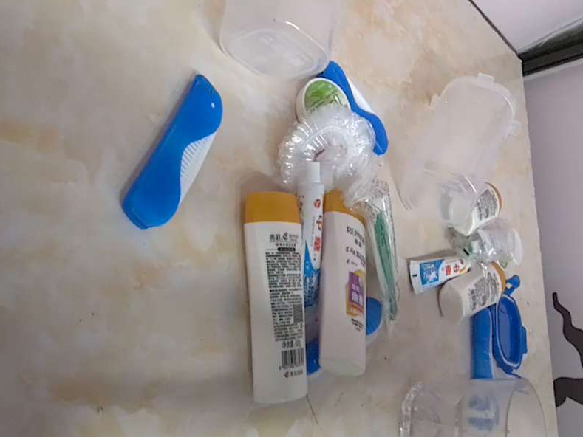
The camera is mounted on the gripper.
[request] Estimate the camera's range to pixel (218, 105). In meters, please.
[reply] Around 0.305 m
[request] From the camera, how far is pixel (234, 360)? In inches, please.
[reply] Around 11.9 in
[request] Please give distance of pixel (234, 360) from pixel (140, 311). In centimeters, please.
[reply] Around 7.1 cm
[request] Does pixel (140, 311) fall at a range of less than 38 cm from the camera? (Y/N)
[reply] Y
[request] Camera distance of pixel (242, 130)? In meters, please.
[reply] Around 0.331 m
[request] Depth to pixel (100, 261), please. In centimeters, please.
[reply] Around 24.6 cm
